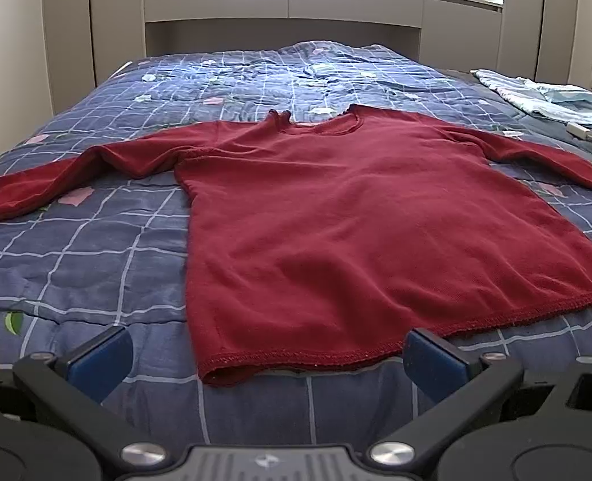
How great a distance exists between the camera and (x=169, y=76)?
1.058 m

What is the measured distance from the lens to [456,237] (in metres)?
0.354

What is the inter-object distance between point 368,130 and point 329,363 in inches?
18.91

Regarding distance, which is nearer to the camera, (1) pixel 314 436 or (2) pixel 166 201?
(1) pixel 314 436

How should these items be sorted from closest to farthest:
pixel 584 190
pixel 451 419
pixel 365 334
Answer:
pixel 451 419, pixel 365 334, pixel 584 190

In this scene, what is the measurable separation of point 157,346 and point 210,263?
8.3cm

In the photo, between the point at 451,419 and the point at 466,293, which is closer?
the point at 451,419

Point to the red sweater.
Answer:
[378,233]

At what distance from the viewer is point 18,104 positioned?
1556 millimetres

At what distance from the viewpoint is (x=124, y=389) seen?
0.237 m

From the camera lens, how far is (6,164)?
51.3 centimetres

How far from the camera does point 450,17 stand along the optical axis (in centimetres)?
187.0

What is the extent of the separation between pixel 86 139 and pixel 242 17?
5.027 ft

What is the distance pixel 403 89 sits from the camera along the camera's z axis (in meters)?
0.962

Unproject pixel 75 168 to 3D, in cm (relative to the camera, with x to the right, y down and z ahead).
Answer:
(-25.4, -8.3, 44.0)

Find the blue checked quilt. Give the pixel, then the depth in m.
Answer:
(47,255), 0.337 m

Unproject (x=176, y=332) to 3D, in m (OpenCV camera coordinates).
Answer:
(-0.080, 0.063, 0.275)

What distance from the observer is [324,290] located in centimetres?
30.6

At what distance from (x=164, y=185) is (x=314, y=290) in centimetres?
25.6
